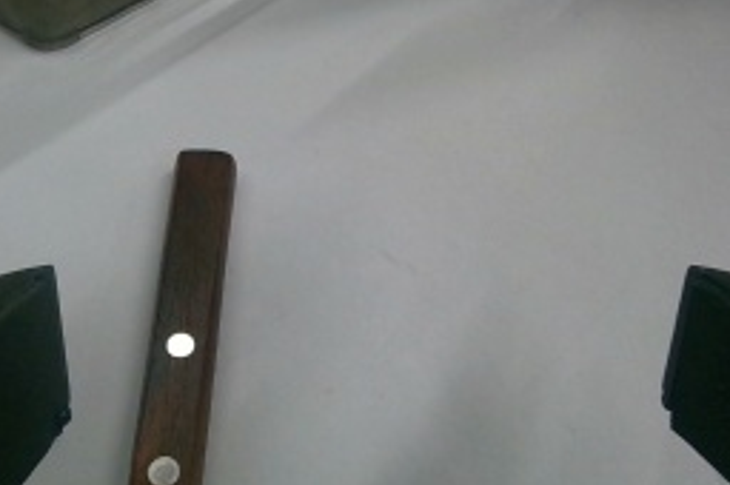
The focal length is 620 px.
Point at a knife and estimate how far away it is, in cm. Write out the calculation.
Position in the image: (175, 403)
Endpoints: (145, 365), (213, 375)
Size in pixels = sqrt((213 - 145)^2 + (375 - 365)^2) = 69 px
True size ≈ 1.4 cm
Depth = focal length * true size / size in pixels = 620 * 1.4 / 69 = 12.6 cm
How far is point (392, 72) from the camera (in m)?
0.219
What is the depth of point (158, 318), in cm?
13.6
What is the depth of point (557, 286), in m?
0.168
